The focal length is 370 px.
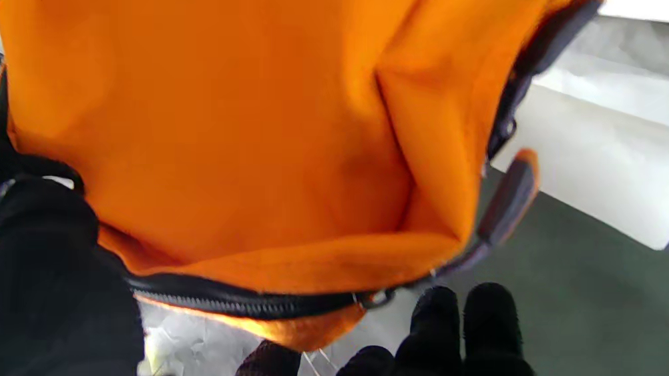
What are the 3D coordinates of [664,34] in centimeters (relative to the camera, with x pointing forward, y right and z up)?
(50.0, 42.9, 20.0)

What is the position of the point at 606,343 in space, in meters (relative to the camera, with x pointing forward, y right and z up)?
(0.475, 0.351, -0.202)

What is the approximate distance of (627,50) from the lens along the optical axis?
519 millimetres

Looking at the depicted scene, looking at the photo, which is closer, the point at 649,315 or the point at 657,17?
the point at 657,17

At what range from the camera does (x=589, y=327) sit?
0.488 m

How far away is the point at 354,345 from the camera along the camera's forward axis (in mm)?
625

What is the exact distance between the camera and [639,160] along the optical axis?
0.503 metres

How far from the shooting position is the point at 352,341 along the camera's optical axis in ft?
2.066

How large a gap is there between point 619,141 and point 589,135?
3.6 cm

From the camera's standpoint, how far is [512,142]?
59.9 cm

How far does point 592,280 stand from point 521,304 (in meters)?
0.094

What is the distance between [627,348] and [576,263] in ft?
0.382

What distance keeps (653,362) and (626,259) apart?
126 millimetres

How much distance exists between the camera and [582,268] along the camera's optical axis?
512 mm

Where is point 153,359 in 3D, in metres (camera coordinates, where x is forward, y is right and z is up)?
(0.914, -0.476, -0.451)

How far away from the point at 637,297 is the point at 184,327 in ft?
2.917

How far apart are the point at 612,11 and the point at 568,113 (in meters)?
0.237

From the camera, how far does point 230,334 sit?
791 millimetres

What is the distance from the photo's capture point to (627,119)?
1.705ft

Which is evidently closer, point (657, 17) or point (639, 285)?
point (657, 17)
